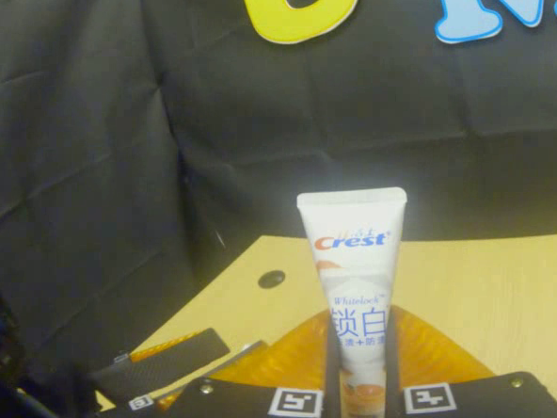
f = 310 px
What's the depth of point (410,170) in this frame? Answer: 518 mm
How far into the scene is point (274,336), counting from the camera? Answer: 401 mm
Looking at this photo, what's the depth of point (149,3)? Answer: 767 mm
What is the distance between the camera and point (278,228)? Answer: 824 mm
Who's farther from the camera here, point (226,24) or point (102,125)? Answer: Point (102,125)
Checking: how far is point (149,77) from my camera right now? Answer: 833 mm
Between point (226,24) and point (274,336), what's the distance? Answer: 754 mm
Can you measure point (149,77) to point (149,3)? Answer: 342 mm
